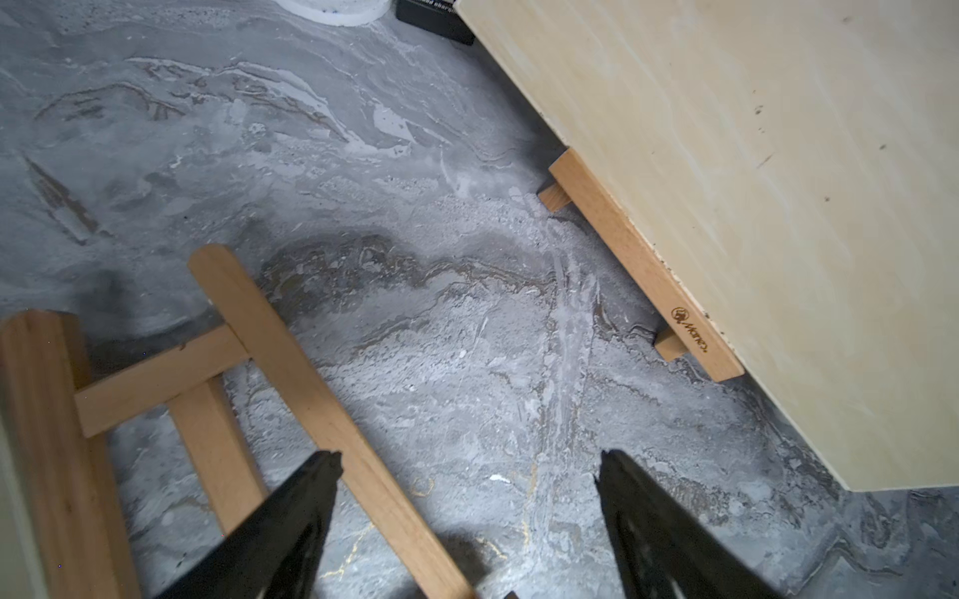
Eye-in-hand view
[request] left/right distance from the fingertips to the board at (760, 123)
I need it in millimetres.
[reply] Right 163 mm.
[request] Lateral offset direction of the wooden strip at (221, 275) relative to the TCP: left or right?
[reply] Left.
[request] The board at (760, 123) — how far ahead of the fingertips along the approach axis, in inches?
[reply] 6 in.
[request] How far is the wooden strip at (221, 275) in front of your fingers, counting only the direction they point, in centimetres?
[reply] 9 cm.
